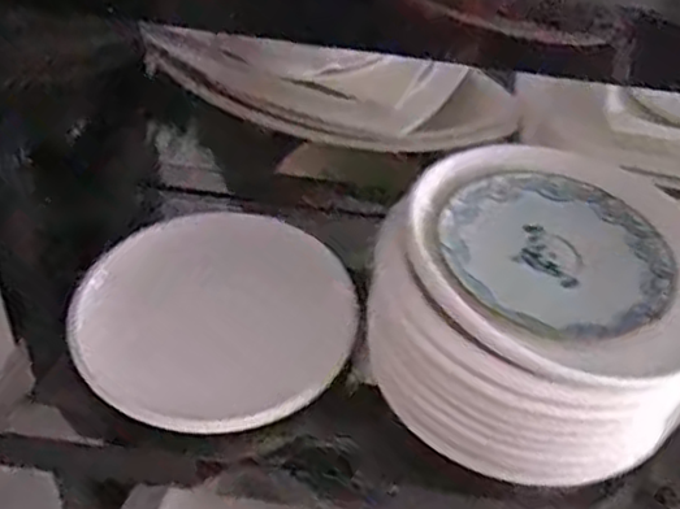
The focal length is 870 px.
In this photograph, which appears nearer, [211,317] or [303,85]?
[211,317]

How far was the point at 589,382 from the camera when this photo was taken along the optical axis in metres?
0.560

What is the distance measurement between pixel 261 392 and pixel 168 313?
0.098 meters

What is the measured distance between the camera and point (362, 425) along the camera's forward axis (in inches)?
29.76

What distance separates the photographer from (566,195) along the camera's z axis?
68.1cm

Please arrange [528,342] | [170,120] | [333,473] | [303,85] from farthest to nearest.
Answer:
1. [170,120]
2. [303,85]
3. [333,473]
4. [528,342]

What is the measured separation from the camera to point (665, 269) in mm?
623

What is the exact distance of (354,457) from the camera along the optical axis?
2.449 feet

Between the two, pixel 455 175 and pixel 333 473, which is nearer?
pixel 455 175

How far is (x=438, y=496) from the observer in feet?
2.536

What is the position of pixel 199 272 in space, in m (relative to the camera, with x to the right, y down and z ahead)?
(-0.111, 0.014, 0.696)

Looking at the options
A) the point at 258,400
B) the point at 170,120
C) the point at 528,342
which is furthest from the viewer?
the point at 170,120

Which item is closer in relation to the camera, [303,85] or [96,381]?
[96,381]

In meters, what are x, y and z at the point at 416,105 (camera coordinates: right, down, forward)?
(0.078, -0.152, 0.885)

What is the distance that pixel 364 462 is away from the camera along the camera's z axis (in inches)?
30.00

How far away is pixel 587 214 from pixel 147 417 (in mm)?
369

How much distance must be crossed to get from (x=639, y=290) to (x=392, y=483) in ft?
0.952

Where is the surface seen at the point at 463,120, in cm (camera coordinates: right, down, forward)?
(12.4, -13.5, 87.1)

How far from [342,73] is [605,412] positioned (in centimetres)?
44.2

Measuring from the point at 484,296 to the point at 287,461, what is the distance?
0.251 metres

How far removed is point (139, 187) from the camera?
0.980m

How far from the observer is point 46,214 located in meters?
0.936

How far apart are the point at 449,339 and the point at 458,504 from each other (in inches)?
9.89
